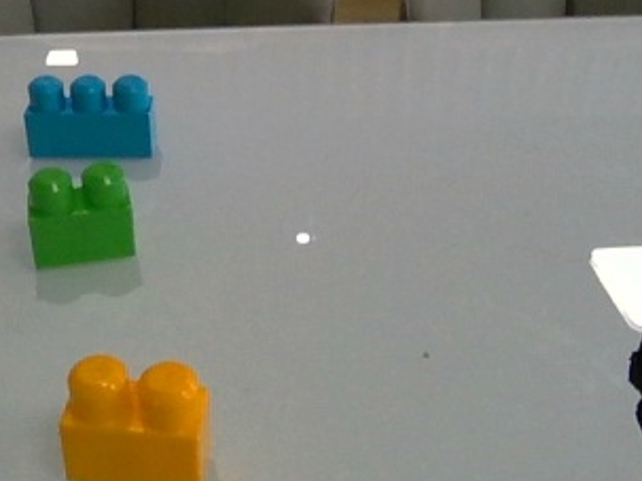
How far is the spot at pixel x=498, y=416 from where the picture was taken?
A: 449 millimetres B: 960 millimetres
Answer: A
Distance from the spot at pixel x=30, y=448 to the spot at pixel x=384, y=314?
A: 412 millimetres B: 109 millimetres C: 803 millimetres D: 212 millimetres
Answer: D
Pick the farther one: the spot at pixel x=30, y=448 or the spot at pixel x=30, y=327.
A: the spot at pixel x=30, y=327 B: the spot at pixel x=30, y=448
Answer: A
Depth to the spot at pixel x=43, y=274, please.
A: 2116 millimetres B: 1043 millimetres C: 4293 millimetres D: 514 millimetres
Answer: D
